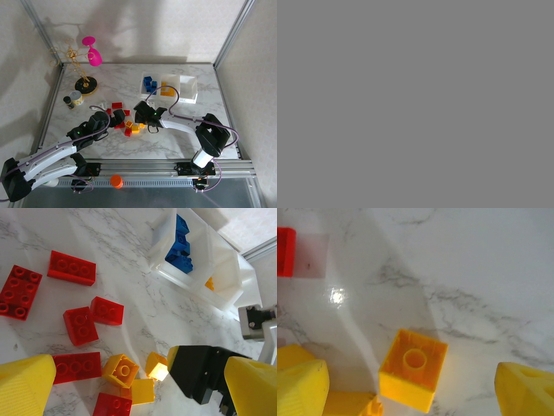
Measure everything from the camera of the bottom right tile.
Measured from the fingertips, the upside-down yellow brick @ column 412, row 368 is 3.4 centimeters away.
